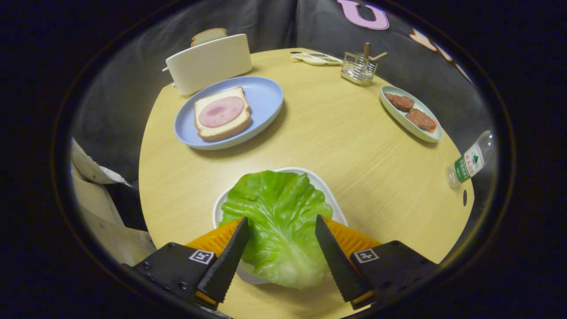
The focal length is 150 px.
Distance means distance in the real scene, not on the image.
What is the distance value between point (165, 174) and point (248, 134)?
0.171m

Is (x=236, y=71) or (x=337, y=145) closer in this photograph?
(x=337, y=145)

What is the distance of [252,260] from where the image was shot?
111 mm

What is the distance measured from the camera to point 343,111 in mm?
246

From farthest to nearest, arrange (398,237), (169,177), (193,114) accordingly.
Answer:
(193,114)
(169,177)
(398,237)

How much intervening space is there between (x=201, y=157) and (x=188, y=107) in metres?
0.145

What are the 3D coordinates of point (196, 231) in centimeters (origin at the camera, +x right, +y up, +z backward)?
(-11.8, -10.0, -14.3)

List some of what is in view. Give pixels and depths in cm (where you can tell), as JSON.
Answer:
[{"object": "slice", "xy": [208, 35]}, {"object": "bread", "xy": [223, 114], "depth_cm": 21.1}, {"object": "green dish", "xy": [406, 120], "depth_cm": 19.5}, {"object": "leaf", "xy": [277, 221], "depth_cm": 13.1}, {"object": "white tray", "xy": [330, 195], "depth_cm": 16.4}]

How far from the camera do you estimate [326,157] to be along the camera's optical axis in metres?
0.198

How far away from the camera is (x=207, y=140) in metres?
0.199

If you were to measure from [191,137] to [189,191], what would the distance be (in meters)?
0.104

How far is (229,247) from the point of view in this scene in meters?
0.084

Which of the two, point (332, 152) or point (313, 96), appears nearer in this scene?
point (332, 152)

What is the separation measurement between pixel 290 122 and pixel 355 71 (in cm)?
27.0

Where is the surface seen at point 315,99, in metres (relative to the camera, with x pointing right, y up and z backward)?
(0.057, 0.152, -0.265)

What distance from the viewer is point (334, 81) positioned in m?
0.310

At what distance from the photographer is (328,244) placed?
0.097 meters

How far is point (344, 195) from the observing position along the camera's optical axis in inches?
6.68
